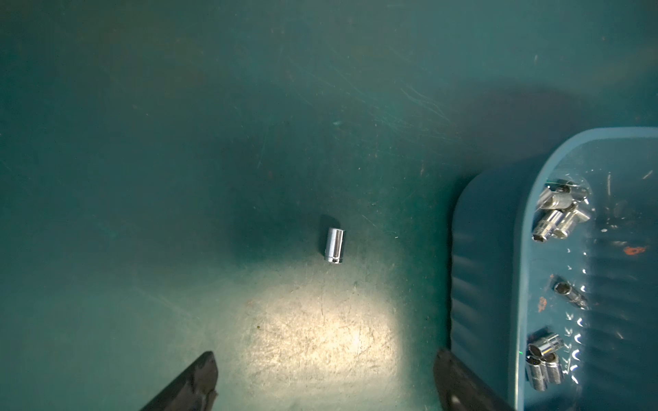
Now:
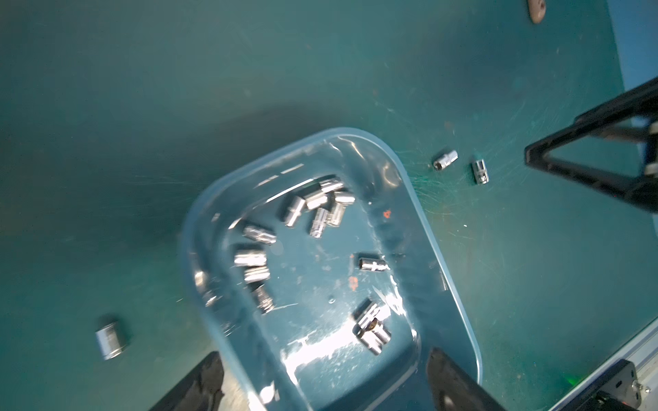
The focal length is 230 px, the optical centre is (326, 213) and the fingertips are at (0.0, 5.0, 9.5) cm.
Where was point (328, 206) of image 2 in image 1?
[564, 213]
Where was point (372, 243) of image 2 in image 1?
[575, 273]
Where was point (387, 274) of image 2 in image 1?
[577, 312]
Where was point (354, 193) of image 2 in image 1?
[591, 213]
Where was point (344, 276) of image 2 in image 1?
[536, 293]
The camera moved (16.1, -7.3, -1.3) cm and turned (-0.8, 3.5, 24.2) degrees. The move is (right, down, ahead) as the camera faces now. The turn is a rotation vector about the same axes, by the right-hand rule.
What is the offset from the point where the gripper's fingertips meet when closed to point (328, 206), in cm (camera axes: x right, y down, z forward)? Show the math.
Same point in image 1: (564, 213)
Lens distortion: small
Corrected for the turn = (564, 213) rotated by (0.8, -3.5, -24.2) degrees = (518, 120)
Shift in x = 518 − 328 = 190 px
Pixels from centre = 518 − 326 = 192 px
Depth = (focal length × move right − pixels from centre × move ahead) / shift = (230 × 16.1 − 192 × (-1.3)) / 190 = (3703 − (-249.6)) / 190 = 3952.6 / 190 = 20.8 cm
Right of the camera = (x − centre x) × depth / focal length = (328 − 326) × 20.8 / 230 = 0.2 cm
Down from the camera = (y − centre y) × depth / focal length = (206 − 213) × 20.8 / 230 = -0.6 cm
Offset = (right, down, depth) − fingertips = (0.2, -0.6, 20.8) − (0.0, 5.0, 9.5) = (0.2, -5.6, 11.3) cm
Between the fingers? no
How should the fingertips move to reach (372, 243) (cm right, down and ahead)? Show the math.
Same point in image 1: (575, 273)
Lens distortion: small
Corrected for the turn = (575, 273) rotated by (0.8, -3.5, -24.2) degrees = (548, 168)
Shift in x = 548 − 372 = 176 px
Pixels from centre = 548 − 326 = 222 px
Depth = (focal length × move right − pixels from centre × move ahead) / shift = (230 × 16.1 − 222 × (-1.3)) / 176 = (3703 − (-288.6)) / 176 = 3991.6 / 176 = 22.7 cm
Right of the camera ≈ 4.5 cm
Down from the camera ≈ 2.8 cm
Offset = (right, down, depth) − fingertips = (4.5, 2.8, 22.7) − (0.0, 5.0, 9.5) = (4.5, -2.2, 13.2) cm
Between the fingers? no
